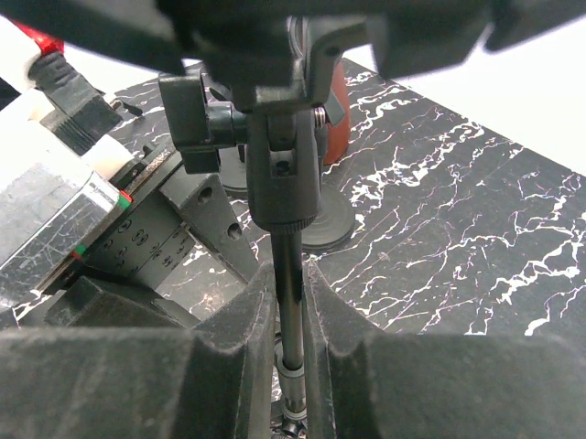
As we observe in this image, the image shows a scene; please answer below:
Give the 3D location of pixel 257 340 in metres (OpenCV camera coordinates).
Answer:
(-0.007, 0.024, 0.073)

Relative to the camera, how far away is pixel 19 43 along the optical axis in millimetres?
133

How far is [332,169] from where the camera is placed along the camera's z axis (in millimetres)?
537

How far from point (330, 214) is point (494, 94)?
13.99 inches

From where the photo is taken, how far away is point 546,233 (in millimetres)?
453

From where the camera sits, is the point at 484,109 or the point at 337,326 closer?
the point at 337,326

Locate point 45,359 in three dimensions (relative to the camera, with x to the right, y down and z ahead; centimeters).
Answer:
(-2.3, 1.2, 3.2)

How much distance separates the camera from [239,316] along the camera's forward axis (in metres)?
0.089

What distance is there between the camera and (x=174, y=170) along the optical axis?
15.0 centimetres

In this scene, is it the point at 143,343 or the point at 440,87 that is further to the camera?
the point at 440,87

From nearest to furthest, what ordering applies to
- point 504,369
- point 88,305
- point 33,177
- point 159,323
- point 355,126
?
1. point 504,369
2. point 33,177
3. point 88,305
4. point 159,323
5. point 355,126

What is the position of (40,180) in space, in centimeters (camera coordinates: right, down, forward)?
(-5.9, -1.0, 8.3)

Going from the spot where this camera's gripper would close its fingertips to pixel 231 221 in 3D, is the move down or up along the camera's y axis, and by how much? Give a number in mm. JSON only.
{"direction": "up", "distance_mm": 20}

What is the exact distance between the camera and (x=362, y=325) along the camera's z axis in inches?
3.29

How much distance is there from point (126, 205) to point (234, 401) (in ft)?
0.350

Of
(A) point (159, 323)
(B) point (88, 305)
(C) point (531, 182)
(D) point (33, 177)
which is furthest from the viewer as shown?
(C) point (531, 182)

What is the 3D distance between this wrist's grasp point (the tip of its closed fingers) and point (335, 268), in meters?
0.281

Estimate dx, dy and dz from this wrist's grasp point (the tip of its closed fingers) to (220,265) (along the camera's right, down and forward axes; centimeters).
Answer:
(-8.6, 3.1, 27.8)

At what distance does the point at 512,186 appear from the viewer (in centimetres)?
51.1

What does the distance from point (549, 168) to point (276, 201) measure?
1.942 feet

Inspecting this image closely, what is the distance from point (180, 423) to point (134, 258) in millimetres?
144

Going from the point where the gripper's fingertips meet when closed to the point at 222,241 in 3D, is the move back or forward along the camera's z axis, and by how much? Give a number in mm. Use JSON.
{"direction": "forward", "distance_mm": 23}

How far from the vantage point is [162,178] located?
0.482 ft

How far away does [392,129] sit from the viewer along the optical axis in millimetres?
602

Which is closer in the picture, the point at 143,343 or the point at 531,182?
the point at 143,343

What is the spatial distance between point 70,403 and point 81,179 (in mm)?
72

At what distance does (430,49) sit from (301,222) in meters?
0.060
